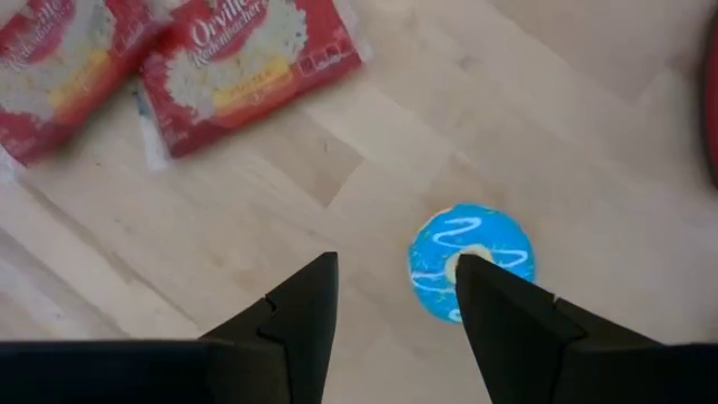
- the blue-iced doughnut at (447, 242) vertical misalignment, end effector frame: down by 55 mm
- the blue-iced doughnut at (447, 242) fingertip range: 143 mm
